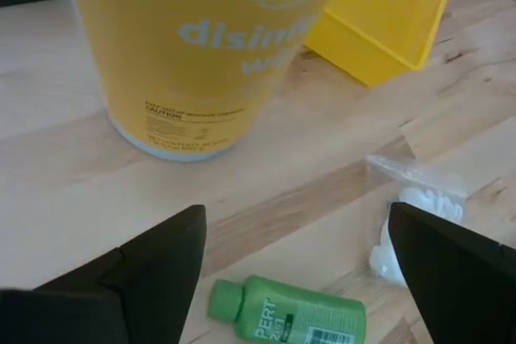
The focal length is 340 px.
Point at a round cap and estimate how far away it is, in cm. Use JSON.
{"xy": [225, 301], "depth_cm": 20.3}
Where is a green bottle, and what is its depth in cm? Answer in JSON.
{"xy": [280, 312], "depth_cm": 20.4}
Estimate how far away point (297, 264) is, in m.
0.244
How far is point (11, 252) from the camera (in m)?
0.199
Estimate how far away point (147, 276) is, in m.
0.066
